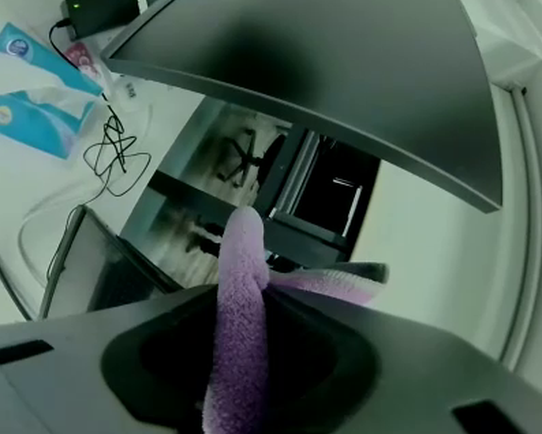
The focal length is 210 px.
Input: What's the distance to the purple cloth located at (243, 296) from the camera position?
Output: 99 millimetres or so.
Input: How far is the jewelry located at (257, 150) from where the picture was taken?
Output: I'd need a view that shows the jewelry, and this one doesn't.
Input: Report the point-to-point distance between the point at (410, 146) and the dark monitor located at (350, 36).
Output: Estimated: 107 millimetres.
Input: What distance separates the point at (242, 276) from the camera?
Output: Looks like 103 millimetres.
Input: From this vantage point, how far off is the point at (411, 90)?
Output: Depth: 121 millimetres.
